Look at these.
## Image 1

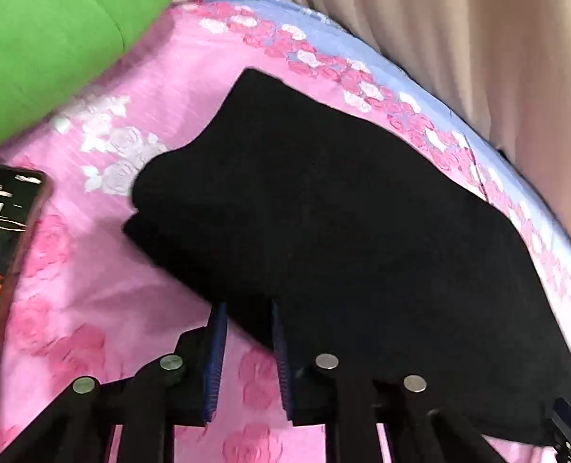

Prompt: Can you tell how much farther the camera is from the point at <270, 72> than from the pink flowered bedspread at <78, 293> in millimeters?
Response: 160 mm

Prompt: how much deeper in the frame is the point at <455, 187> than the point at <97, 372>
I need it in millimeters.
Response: 159 mm

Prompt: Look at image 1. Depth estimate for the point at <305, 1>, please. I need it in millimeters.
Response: 410 mm

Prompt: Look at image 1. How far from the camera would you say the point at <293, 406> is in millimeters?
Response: 67 mm

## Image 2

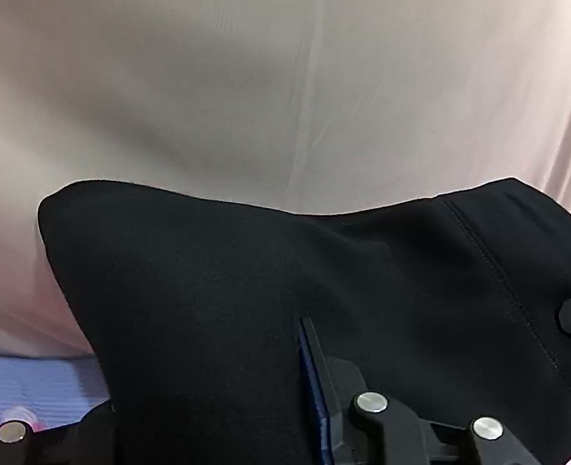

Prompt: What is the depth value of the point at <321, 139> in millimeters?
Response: 254 mm

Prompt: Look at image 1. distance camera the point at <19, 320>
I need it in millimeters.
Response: 99 mm

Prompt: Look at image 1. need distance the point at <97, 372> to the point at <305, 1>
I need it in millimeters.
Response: 589 mm

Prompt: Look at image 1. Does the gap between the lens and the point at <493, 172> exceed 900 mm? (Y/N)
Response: N

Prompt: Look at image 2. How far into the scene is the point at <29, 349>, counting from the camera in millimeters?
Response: 344 mm

